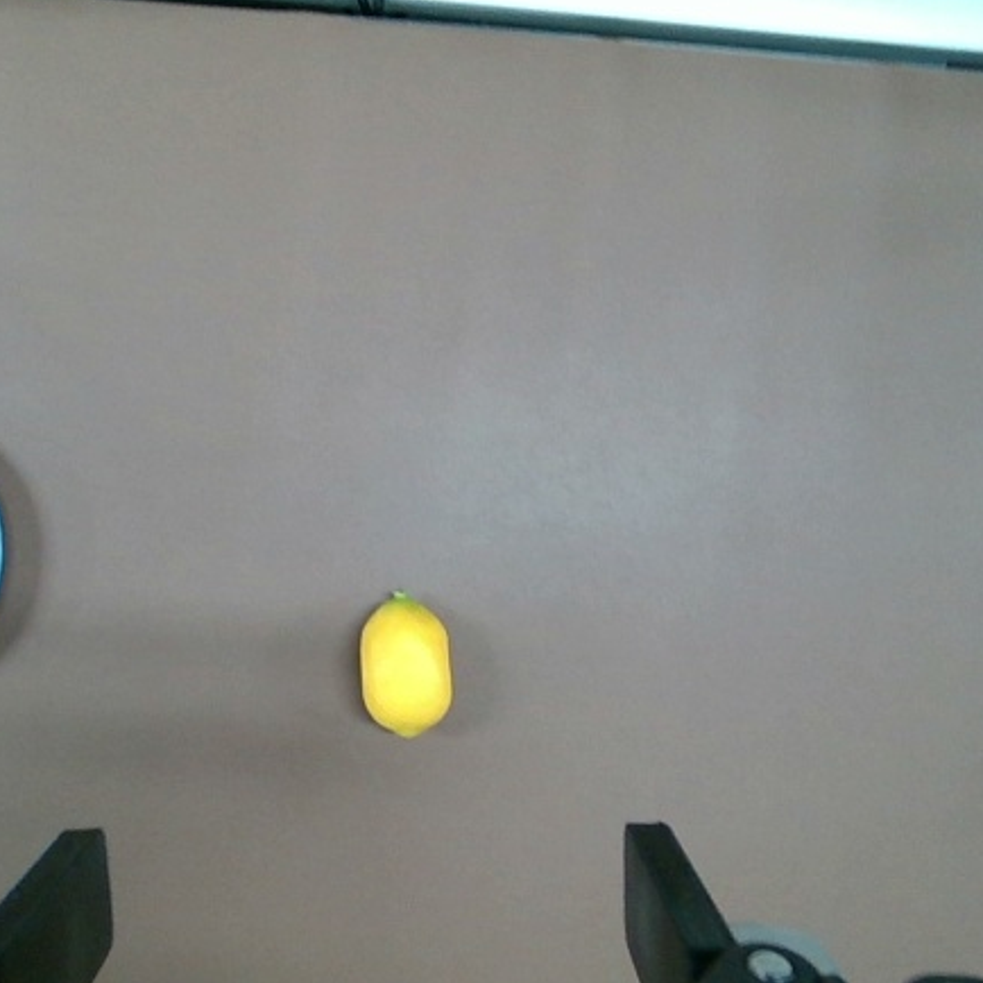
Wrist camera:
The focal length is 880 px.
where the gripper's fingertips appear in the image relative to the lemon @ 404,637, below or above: below
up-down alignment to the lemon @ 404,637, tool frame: down by 0.059 m
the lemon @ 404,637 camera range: 0.548 m
